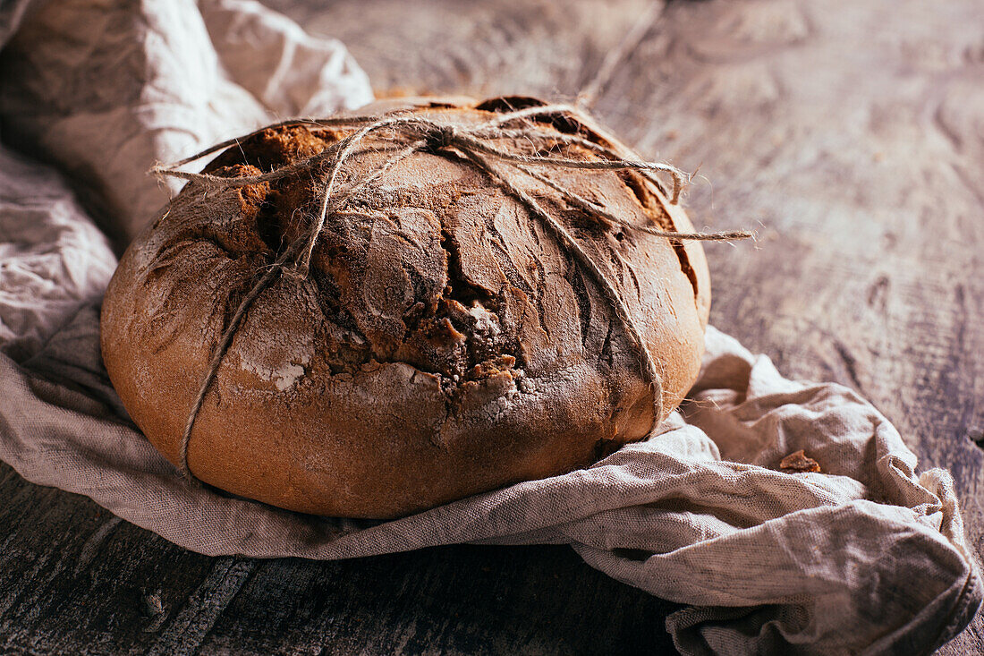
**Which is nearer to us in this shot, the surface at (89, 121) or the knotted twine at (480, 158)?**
the knotted twine at (480, 158)

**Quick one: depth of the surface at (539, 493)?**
about 38.3 cm

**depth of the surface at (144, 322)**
about 39.1 cm

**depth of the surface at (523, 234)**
about 39.4 cm

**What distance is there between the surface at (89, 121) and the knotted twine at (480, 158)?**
about 23.6 cm

